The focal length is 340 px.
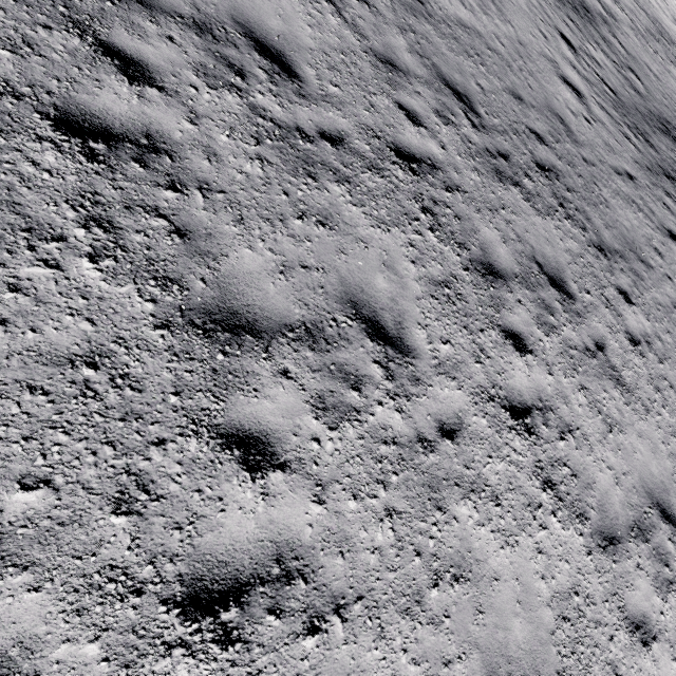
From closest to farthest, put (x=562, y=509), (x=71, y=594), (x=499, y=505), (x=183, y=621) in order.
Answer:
(x=71, y=594), (x=183, y=621), (x=499, y=505), (x=562, y=509)

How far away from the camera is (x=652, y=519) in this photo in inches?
208

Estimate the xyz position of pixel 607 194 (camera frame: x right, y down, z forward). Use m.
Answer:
(6.87, -3.64, 8.60)

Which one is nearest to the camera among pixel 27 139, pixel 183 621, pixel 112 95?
pixel 183 621

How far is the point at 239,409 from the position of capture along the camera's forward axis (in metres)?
2.97

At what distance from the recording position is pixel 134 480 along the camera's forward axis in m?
2.48

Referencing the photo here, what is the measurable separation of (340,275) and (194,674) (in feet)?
11.8

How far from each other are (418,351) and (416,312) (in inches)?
20.5

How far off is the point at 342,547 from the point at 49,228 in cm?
365

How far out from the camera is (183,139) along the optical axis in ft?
11.7

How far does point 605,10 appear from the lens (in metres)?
16.3

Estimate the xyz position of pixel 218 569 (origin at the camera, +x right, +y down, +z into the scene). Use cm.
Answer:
(-91, 175, 256)

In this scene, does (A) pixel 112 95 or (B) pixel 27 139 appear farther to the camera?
(A) pixel 112 95

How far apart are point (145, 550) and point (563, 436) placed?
17.2 feet

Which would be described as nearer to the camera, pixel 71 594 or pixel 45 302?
pixel 71 594

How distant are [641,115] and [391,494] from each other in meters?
17.9

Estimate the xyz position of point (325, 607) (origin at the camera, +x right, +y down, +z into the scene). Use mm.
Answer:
(-101, 2255, 2824)

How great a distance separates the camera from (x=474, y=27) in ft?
27.5

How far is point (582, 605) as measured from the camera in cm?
413

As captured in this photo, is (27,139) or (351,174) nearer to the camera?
(27,139)

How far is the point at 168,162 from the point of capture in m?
3.39

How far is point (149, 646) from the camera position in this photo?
2266 mm

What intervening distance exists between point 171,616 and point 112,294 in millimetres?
2442
